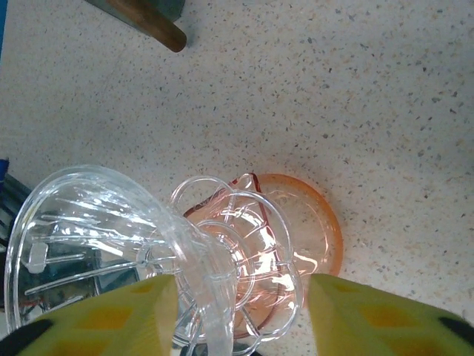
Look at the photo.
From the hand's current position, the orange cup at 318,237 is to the right.
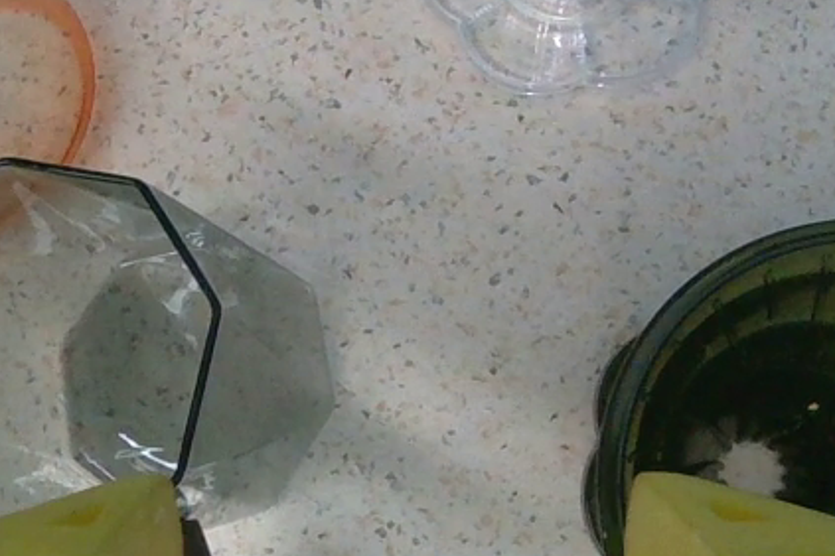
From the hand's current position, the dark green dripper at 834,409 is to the right.
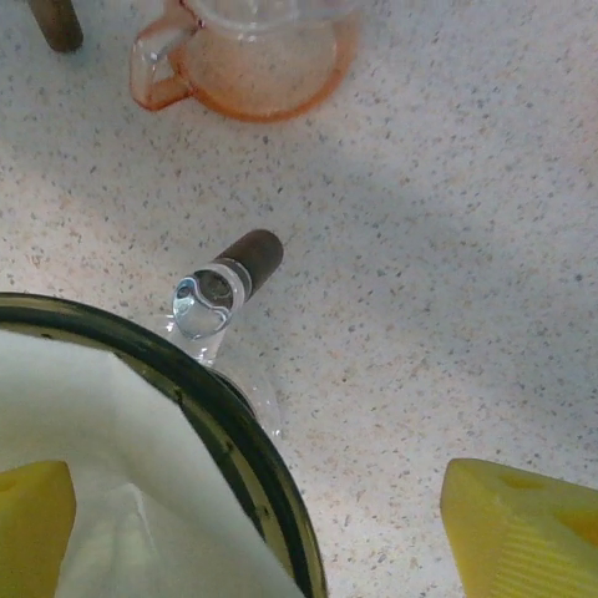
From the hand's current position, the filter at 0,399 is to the left.
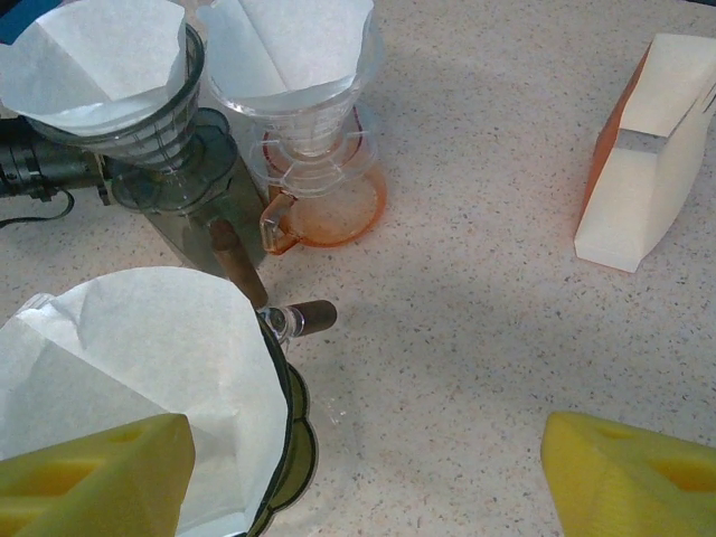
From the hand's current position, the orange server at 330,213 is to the left.
